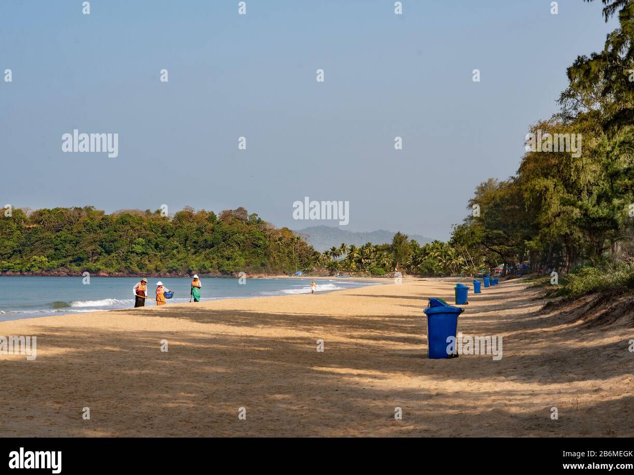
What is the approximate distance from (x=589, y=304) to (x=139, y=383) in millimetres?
12752

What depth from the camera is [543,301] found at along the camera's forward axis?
88.2 ft

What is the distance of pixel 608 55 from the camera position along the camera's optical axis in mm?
18043

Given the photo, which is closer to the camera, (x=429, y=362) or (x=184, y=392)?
(x=184, y=392)

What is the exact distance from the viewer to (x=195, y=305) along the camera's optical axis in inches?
1344

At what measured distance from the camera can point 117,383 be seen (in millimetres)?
10497

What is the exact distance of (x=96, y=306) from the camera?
48838mm

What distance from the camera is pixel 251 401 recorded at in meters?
9.05

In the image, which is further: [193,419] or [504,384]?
[504,384]

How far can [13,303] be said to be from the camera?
5380 cm

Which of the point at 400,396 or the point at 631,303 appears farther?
the point at 631,303

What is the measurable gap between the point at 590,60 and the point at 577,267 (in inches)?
625

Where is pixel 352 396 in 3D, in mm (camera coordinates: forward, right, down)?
(9365, 509, 2287)

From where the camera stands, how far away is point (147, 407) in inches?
334

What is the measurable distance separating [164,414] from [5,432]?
71.2 inches

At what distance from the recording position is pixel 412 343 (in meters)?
16.6

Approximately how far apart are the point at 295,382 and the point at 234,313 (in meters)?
17.9

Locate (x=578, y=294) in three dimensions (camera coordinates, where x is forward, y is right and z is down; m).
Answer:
(21.00, 8.47, 1.84)

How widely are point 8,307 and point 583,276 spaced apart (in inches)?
1615

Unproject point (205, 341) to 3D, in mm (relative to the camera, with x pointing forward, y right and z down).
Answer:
(17263, -2963, 2750)

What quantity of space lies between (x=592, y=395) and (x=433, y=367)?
4.06 meters
